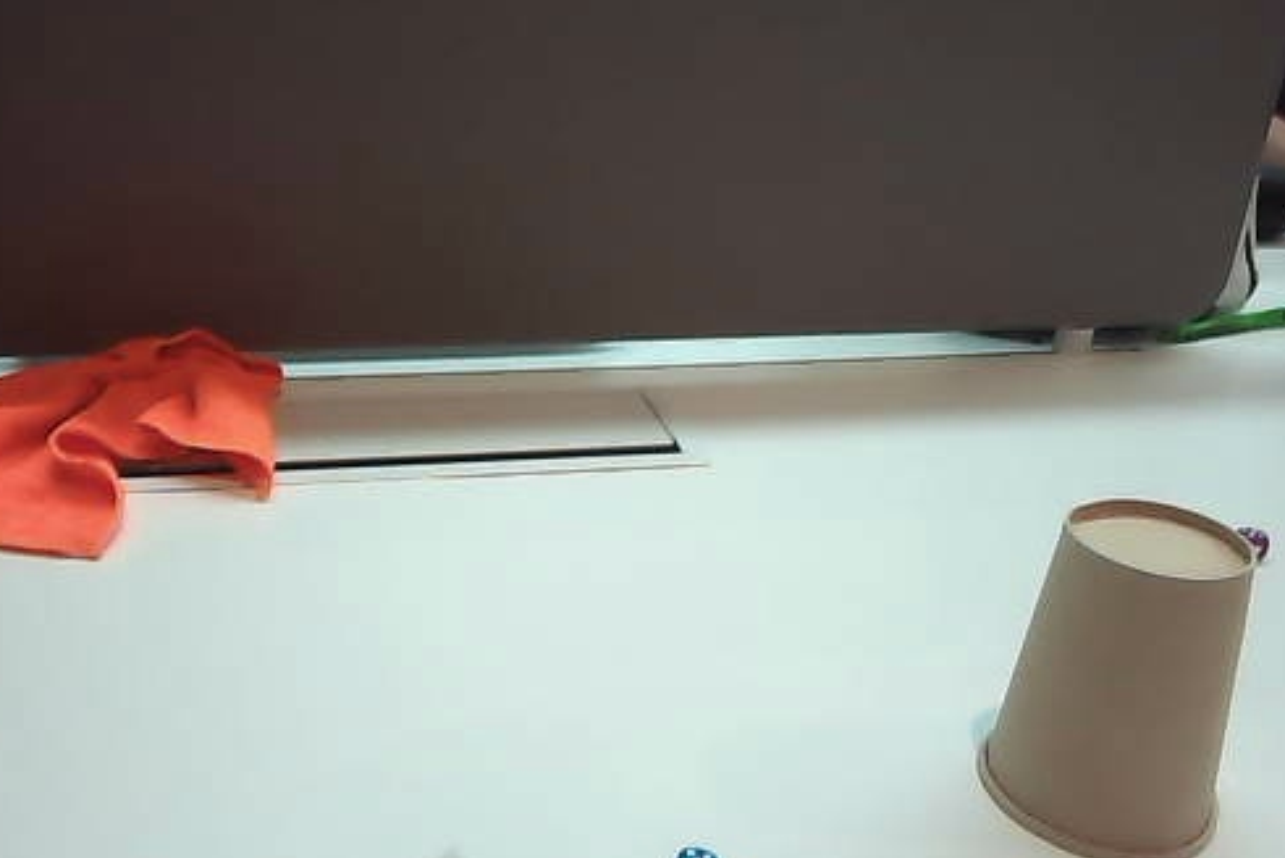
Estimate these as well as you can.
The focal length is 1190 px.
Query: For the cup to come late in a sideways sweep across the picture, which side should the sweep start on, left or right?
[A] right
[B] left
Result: B
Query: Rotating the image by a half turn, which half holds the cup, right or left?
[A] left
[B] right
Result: A
